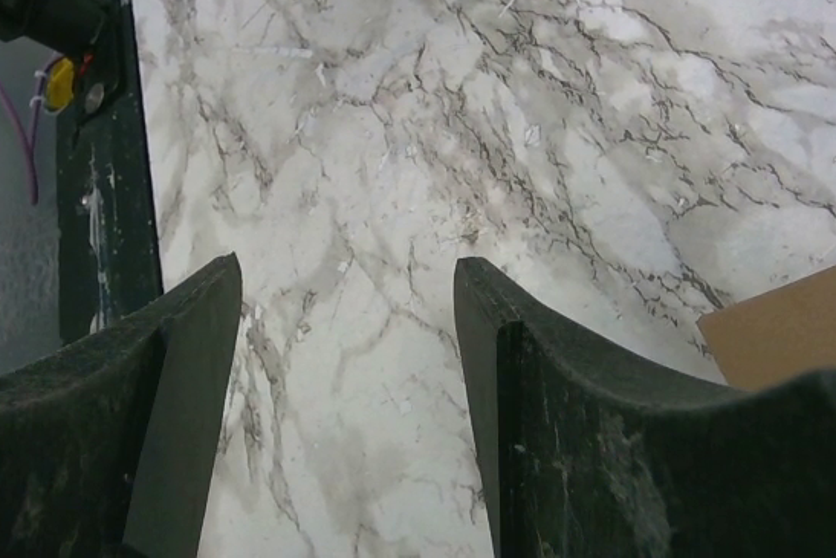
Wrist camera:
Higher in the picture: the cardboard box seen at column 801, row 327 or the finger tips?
the finger tips

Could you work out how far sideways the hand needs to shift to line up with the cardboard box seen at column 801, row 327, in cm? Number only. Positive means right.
13.3

